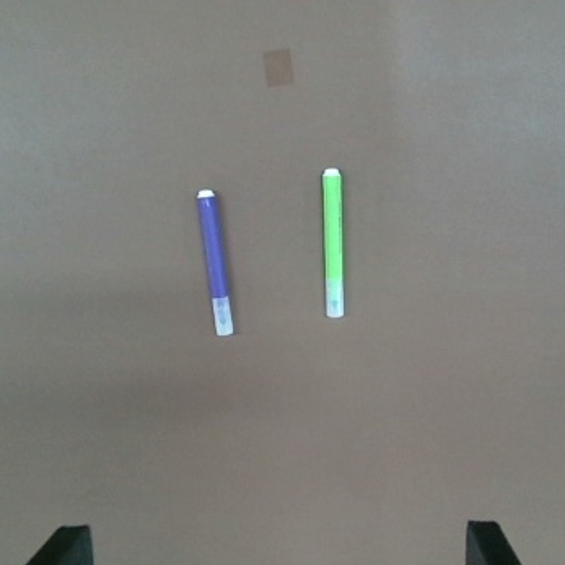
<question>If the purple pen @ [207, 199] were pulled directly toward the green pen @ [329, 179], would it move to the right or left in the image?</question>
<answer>Right.</answer>
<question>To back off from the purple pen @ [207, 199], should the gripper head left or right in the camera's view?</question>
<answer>Right.</answer>
